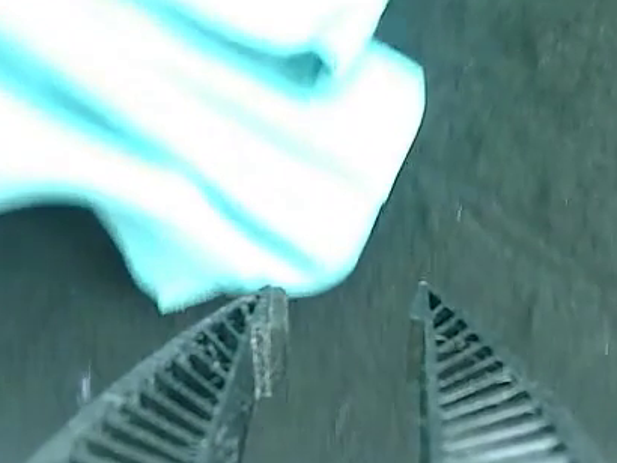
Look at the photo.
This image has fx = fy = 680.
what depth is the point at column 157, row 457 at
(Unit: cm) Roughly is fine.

~9 centimetres

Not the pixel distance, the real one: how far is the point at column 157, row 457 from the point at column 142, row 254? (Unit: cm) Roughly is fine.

~11 centimetres

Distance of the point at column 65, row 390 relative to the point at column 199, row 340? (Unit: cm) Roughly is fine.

~11 centimetres

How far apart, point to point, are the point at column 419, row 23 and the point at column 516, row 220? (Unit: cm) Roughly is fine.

~7 centimetres

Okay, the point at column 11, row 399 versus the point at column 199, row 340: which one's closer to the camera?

the point at column 199, row 340

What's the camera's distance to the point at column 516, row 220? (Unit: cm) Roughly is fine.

~20 centimetres

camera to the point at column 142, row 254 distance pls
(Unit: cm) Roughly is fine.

~19 centimetres

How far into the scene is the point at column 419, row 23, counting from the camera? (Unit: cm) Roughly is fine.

~20 centimetres

